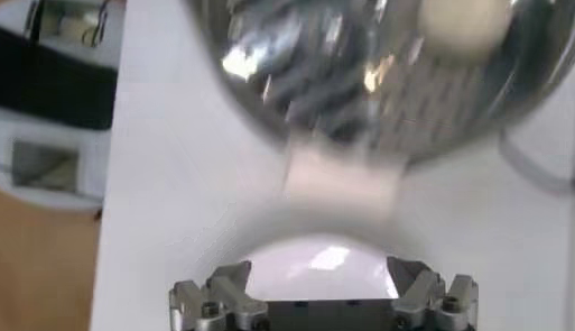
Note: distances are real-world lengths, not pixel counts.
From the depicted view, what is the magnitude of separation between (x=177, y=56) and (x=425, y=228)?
379 millimetres

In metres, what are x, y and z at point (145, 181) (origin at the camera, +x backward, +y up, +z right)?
(-0.465, -0.020, -0.174)

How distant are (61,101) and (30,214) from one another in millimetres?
550

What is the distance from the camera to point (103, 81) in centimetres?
97.6

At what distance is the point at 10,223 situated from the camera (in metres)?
1.236

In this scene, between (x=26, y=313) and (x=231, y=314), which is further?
(x=26, y=313)

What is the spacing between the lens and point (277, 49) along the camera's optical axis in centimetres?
32.8

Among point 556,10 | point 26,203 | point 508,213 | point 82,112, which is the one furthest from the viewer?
point 26,203

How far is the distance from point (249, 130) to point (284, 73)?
15.5cm

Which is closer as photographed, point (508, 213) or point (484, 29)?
point (484, 29)

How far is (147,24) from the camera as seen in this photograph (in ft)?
1.599

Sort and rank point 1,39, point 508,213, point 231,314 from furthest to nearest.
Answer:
1. point 1,39
2. point 508,213
3. point 231,314

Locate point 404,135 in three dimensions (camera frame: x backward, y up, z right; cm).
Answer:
(-31.2, 2.6, 10.0)

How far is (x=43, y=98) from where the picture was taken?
87.1cm

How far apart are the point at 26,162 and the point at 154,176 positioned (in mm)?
751

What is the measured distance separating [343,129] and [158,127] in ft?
0.852

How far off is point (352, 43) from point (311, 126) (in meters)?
0.082

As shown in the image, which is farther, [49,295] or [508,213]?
[49,295]

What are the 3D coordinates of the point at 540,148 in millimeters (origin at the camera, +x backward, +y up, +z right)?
(-457, 22, 329)

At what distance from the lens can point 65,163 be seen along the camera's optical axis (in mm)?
1007

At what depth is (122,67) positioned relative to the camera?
48.2 cm

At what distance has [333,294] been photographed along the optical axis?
0.441m

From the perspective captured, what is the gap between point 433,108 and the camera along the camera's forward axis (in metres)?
0.315
